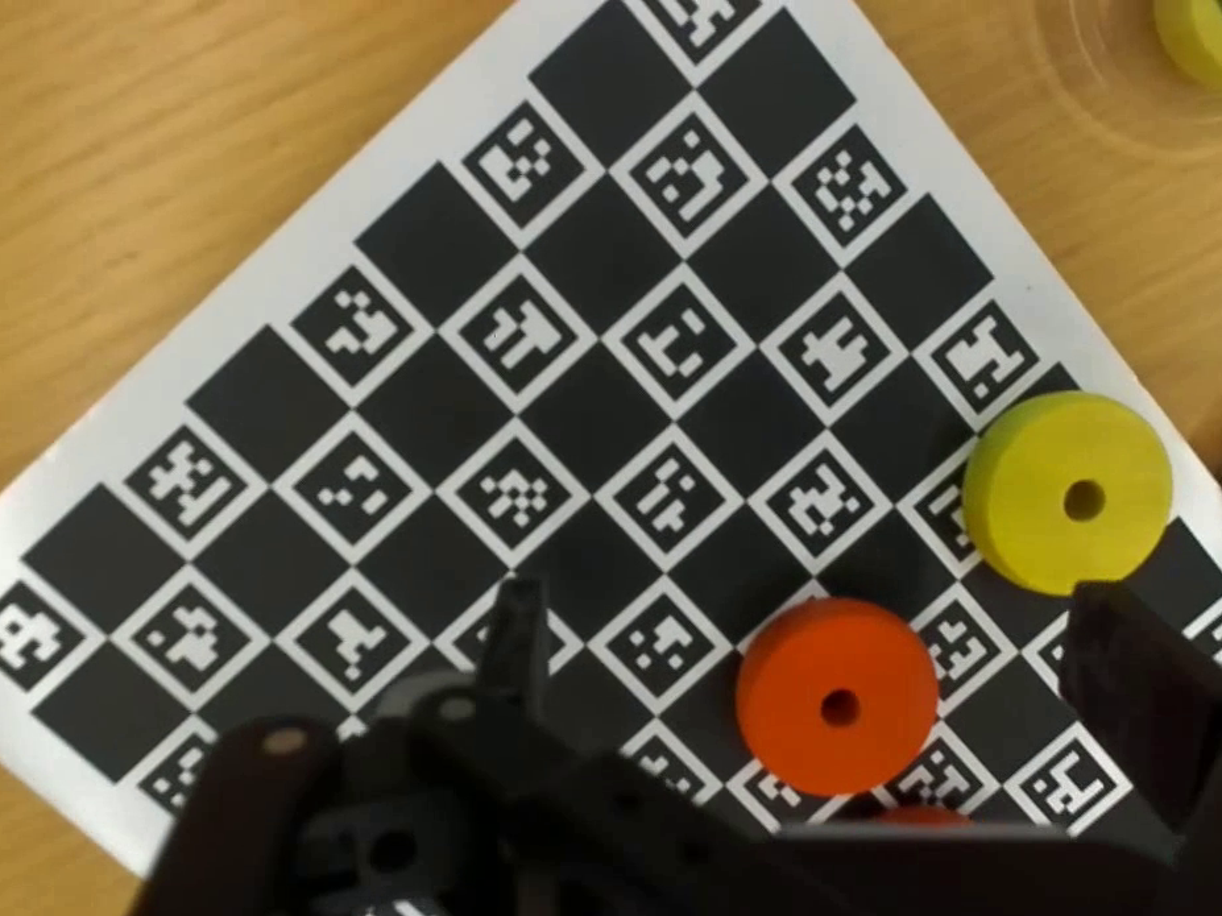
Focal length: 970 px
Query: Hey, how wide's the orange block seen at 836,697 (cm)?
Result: roughly 3.7 cm
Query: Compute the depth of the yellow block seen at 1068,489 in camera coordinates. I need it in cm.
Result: Estimated at 17.8 cm.
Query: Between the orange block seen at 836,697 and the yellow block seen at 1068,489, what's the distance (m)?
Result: roughly 0.058 m
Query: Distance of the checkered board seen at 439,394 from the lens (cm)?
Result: Looks like 16.9 cm.
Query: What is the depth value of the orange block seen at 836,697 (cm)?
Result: Maybe 18.2 cm.
